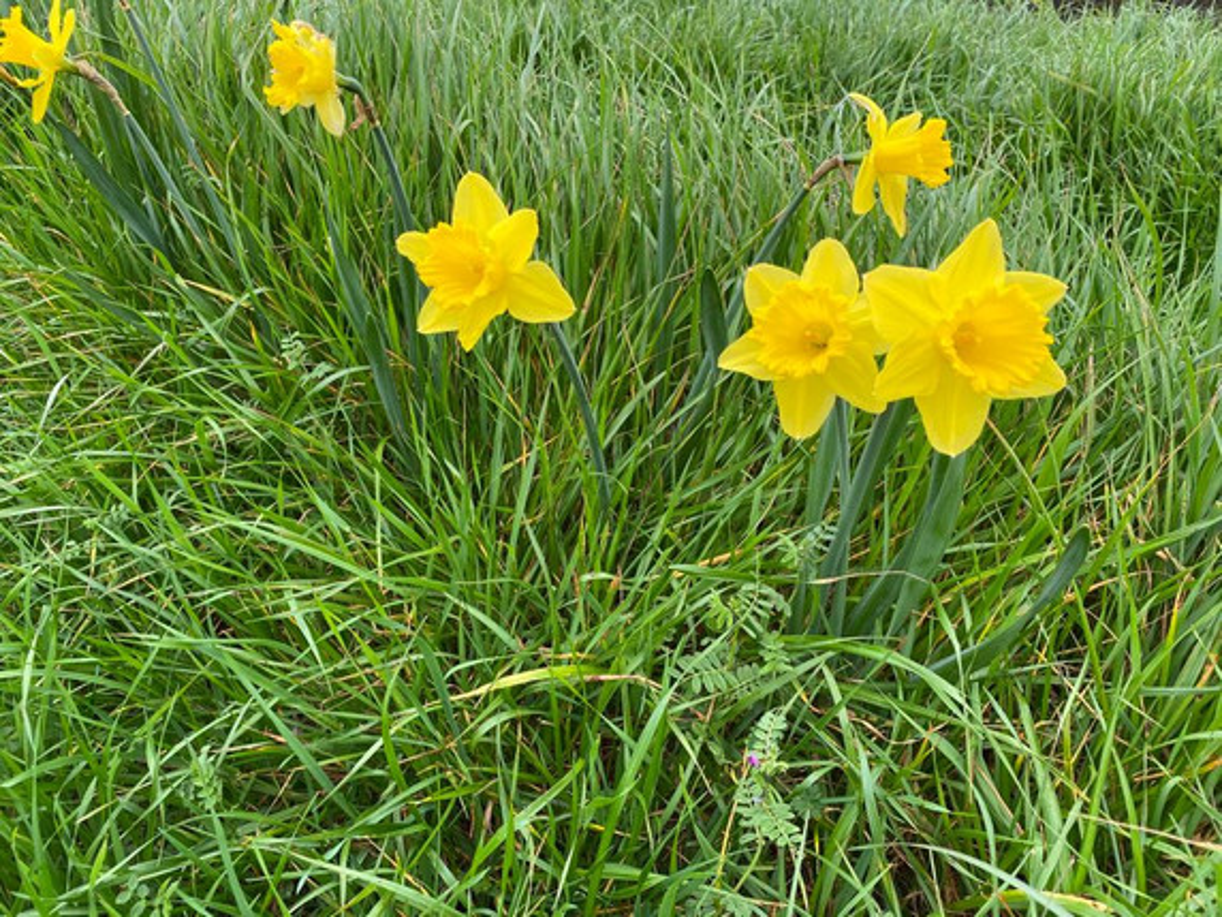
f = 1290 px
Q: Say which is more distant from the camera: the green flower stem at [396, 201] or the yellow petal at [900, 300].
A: green flower stem
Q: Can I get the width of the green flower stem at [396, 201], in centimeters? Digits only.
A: 0.8
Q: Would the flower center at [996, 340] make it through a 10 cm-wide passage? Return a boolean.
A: True
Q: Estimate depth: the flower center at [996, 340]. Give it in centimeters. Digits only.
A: 51.5
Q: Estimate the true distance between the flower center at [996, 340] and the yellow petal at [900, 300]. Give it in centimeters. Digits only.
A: 4.3
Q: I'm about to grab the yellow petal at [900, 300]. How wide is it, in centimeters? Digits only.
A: 3.0
